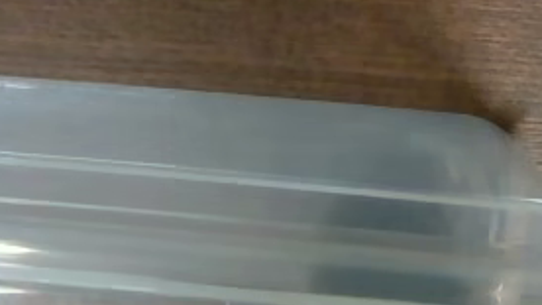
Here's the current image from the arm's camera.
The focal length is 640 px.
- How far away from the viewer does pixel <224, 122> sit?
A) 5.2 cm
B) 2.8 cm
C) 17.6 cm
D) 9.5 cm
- C
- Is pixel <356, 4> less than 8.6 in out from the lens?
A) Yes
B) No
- A
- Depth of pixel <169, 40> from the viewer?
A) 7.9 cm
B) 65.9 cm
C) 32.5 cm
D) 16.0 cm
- D
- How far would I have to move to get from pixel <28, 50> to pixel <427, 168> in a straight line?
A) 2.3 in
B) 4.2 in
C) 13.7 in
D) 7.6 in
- B
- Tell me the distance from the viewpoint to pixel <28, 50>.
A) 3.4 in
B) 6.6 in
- B
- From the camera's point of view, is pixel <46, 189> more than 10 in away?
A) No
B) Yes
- A
